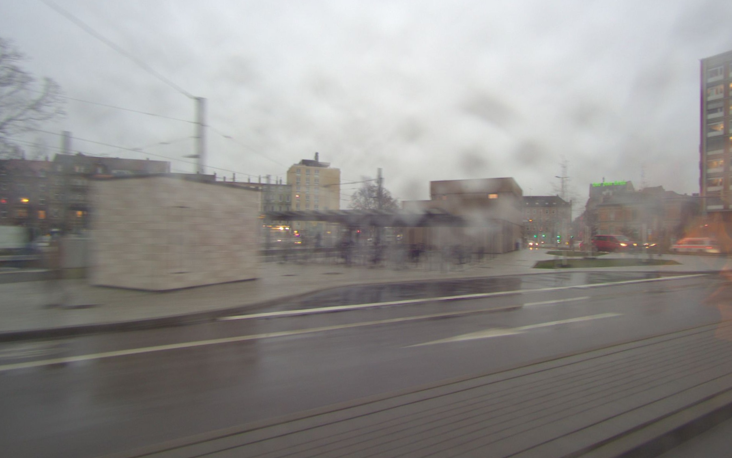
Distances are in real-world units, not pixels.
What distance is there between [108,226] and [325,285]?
5.94 m

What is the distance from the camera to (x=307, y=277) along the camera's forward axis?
13.0 meters

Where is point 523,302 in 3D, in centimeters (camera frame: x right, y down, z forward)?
(343, 153, 865)

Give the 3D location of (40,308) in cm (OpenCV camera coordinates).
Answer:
(-627, 147, 778)

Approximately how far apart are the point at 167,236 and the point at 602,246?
47.3 m

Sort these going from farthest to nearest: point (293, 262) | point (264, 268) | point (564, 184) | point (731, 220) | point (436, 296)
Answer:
1. point (731, 220)
2. point (564, 184)
3. point (293, 262)
4. point (264, 268)
5. point (436, 296)

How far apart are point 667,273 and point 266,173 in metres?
33.3

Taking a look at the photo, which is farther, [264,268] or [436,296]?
[264,268]

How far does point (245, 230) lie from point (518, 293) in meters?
8.21

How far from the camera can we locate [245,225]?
498 inches

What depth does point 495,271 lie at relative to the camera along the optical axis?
49.8ft

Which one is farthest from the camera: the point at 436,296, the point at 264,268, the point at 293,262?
the point at 293,262

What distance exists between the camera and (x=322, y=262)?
19006mm

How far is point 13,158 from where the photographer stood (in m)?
37.9

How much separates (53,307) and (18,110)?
46.2m

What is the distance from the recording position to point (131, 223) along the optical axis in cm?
1033

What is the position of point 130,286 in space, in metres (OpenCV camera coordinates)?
(-6.01, 1.41, 10.27)

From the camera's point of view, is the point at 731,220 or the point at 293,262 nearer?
the point at 293,262

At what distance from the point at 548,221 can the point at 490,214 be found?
16.9 metres

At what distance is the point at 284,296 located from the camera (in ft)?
30.3

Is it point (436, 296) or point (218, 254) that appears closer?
point (436, 296)

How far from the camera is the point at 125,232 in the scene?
10.4 meters

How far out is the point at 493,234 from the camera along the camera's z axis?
112 feet
